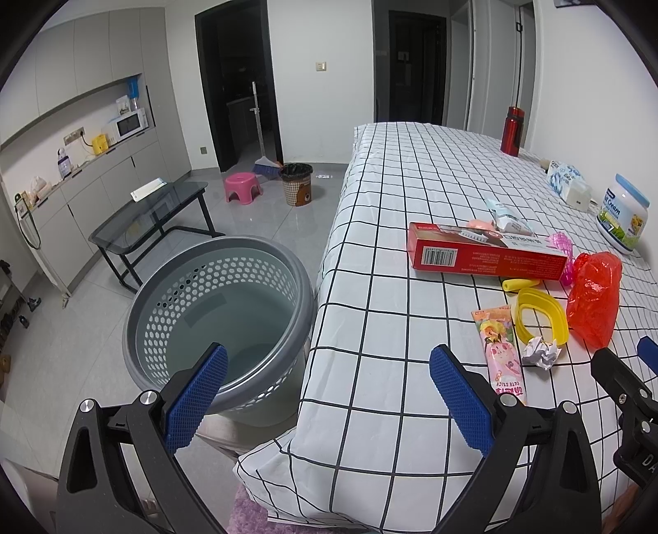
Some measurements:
Q: Which way should the camera pan to bring the pink snack wrapper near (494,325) to the middle of the frame: right or left?
A: Right
Q: The pink snack wrapper would vanish from the frame earliest under a pan in which direction, left or right?
A: Left
